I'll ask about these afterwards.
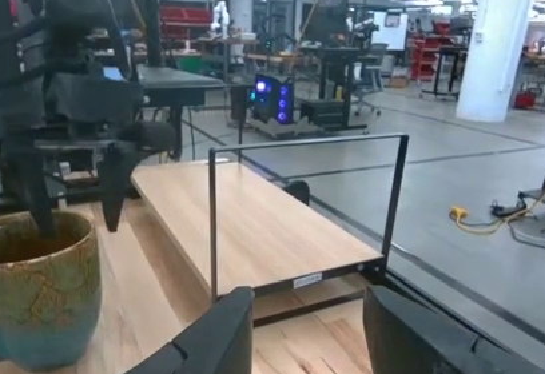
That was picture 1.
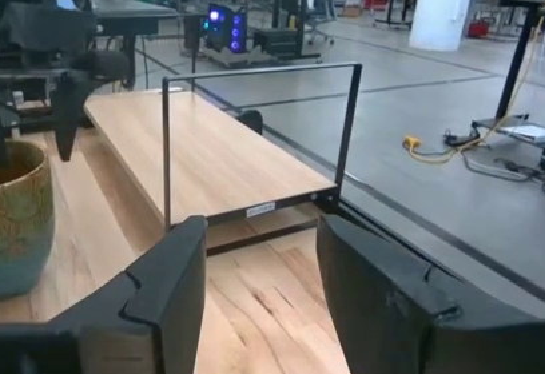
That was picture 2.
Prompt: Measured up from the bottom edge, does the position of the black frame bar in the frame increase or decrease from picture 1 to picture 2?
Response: increase

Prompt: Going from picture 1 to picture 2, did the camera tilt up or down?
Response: down

